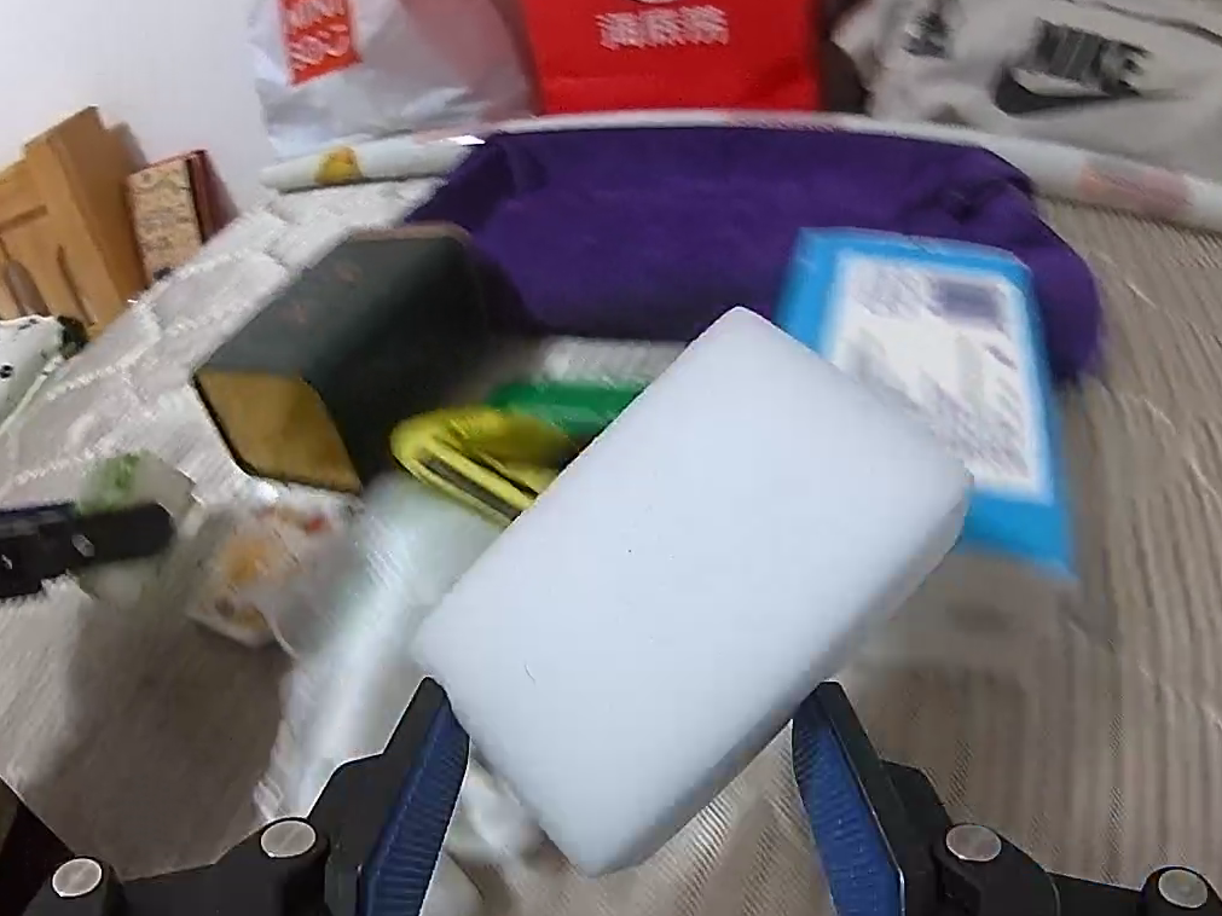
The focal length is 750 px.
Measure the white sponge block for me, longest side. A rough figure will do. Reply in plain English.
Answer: Lengthwise, the white sponge block comes in at around 3 in.
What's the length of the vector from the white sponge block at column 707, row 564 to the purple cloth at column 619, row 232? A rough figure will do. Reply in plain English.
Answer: Between the white sponge block at column 707, row 564 and the purple cloth at column 619, row 232, the distance is 14 in.
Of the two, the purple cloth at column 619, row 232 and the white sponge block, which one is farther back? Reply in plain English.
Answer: From the camera's viewpoint, the farther of the purple cloth at column 619, row 232 and the white sponge block is the purple cloth.
